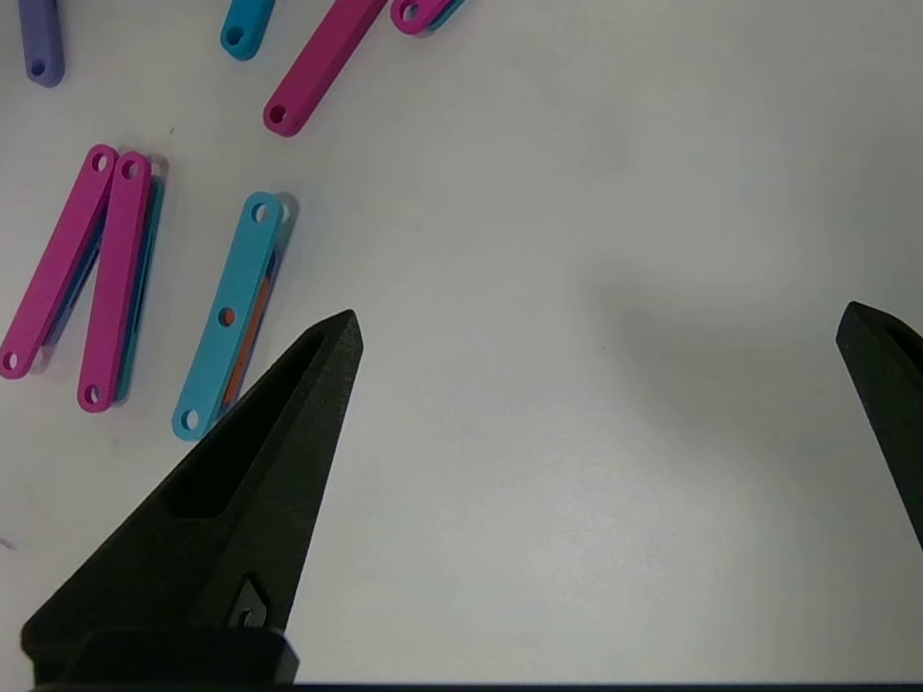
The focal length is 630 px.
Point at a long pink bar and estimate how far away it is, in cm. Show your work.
Pixel: (49, 286)
Opposite edges: (8, 378), (112, 148)
Size in pixels = √((112 - 8)² + (378 - 148)²) = 252 px
Physical size ≈ 12.9 cm
Depth = focal length × physical size / size in pixels = 630 × 12.9 / 252 = 32.2 cm
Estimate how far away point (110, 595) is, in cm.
6.6
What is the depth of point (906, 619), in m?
0.216
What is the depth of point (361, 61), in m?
0.292
